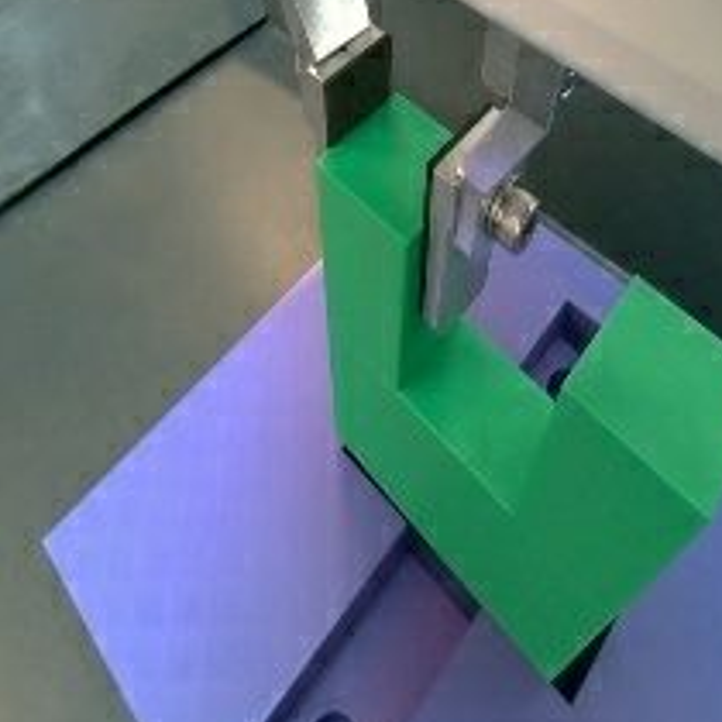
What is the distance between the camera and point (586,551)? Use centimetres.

Approx. 12.4 cm.

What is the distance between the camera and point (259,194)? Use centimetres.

Approx. 36.3 cm.

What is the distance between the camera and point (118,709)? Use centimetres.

Approx. 22.6 cm.

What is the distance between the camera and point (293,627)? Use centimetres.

Approx. 18.4 cm.

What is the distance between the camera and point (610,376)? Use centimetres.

Approx. 10.7 cm.

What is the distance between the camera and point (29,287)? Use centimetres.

Approx. 33.8 cm.

